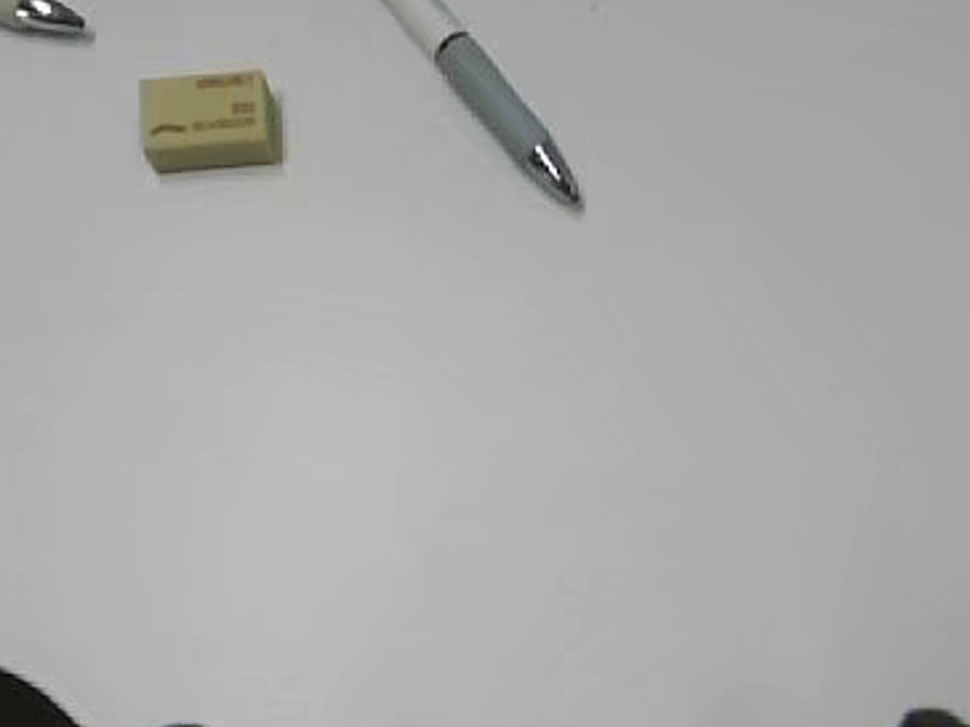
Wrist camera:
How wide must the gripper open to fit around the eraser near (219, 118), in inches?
Best guess: 0.9 inches.

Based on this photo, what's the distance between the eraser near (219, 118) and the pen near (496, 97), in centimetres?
~7.0 centimetres

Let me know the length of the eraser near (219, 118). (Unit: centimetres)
Roughly 3.3 centimetres at its longest.

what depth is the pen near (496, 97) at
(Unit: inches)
About 13.2 inches.

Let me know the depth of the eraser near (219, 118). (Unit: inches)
Looks like 13.1 inches.

